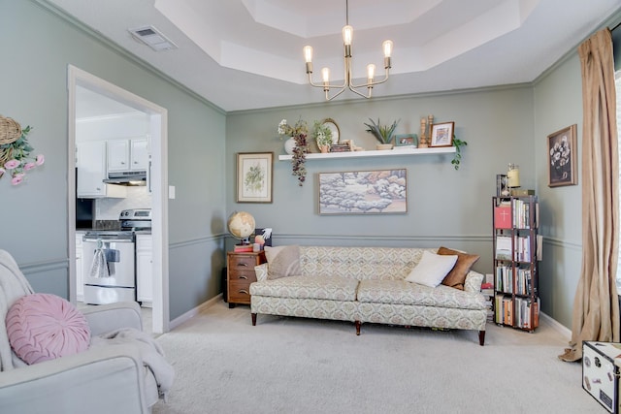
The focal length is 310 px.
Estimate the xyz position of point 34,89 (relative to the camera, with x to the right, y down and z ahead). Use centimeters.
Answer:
(-175, -75, 194)

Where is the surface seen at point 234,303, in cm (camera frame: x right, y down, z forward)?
(-95, 121, 381)

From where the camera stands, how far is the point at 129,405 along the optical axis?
49.5 inches

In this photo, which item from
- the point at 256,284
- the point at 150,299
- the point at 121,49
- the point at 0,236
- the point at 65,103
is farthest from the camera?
the point at 150,299

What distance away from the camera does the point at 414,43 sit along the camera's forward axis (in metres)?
3.06

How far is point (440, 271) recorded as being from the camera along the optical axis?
2992mm

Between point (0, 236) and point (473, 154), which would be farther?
point (473, 154)

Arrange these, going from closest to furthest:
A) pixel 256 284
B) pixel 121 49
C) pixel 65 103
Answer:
pixel 65 103 → pixel 121 49 → pixel 256 284

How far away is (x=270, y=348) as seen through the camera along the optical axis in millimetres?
2676

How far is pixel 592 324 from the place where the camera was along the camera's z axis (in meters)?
2.23

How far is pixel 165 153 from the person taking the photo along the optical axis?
3.11m

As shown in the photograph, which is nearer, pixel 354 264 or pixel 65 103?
pixel 65 103

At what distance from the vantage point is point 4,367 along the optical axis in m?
1.28

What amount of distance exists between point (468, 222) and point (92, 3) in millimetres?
3991

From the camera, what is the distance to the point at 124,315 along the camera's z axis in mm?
1891

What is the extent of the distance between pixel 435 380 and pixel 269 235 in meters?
2.54

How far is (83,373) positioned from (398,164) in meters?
3.48

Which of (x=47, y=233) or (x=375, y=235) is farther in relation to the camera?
(x=375, y=235)

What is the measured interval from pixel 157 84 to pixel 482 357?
3823 millimetres

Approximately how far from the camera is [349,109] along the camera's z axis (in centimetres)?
395

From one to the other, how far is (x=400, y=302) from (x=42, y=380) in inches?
99.1

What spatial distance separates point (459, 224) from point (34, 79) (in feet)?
13.3

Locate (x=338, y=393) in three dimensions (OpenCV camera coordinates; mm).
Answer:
(184, 1236, 2029)
